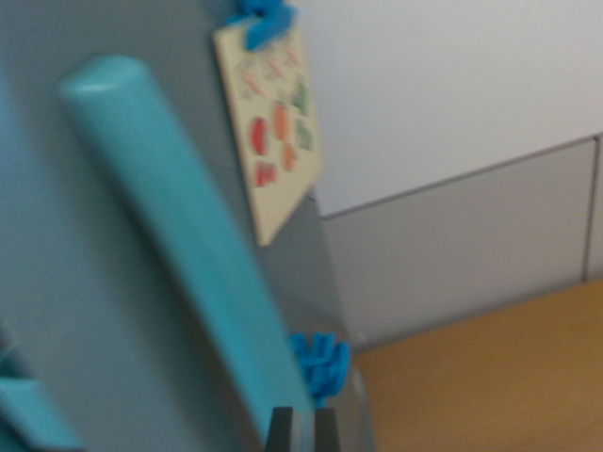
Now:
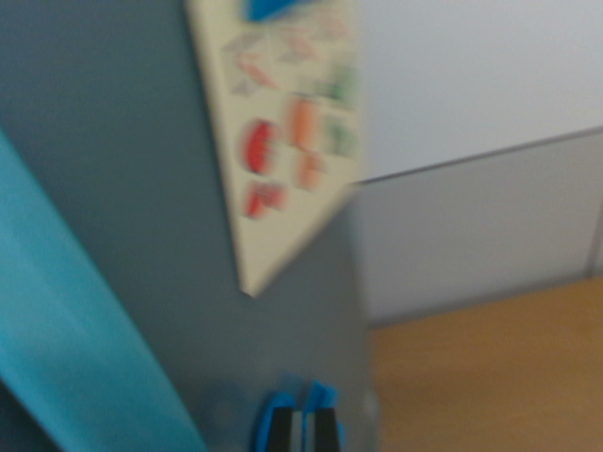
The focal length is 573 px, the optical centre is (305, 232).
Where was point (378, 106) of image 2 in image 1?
[381, 145]
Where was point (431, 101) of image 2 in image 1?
[426, 137]
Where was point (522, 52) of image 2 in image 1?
[499, 91]
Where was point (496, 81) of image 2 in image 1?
[480, 117]
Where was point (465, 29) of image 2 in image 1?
[448, 76]
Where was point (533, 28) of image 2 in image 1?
[506, 71]
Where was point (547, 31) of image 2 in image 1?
[519, 72]
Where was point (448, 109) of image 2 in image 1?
[443, 144]
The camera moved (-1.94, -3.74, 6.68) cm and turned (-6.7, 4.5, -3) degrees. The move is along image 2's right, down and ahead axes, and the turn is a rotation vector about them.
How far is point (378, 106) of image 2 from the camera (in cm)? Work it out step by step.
Same point in image 1: (381, 145)
Lens distortion: small
Without the rotation = (381, 145) rotated by (6.7, -4.5, 3) degrees = (343, 79)
Parallax in x = 343 − 378 = -35 px
Pixels from centre = 343 − 305 = 38 px
Depth = (focal length × move right − pixels from centre × move ahead) / parallax = (573 × (-1.94) − 38 × 6.68) / (-35) = (-1111.62 − 253.84) / (-35) = -1365.46 / (-35) = 39.0 cm
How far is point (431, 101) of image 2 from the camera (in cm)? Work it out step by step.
Same point in image 1: (426, 137)
Lens distortion: small
Without the rotation = (426, 137) rotated by (6.7, -4.5, 3) degrees = (389, 74)
Parallax in x = 389 − 431 = -42 px
Pixels from centre = 389 − 305 = 84 px
Depth = (focal length × move right − pixels from centre × move ahead) / parallax = (573 × (-1.94) − 84 × 6.68) / (-42) = (-1111.62 − 561.12) / (-42) = -1672.74 / (-42) = 39.8 cm
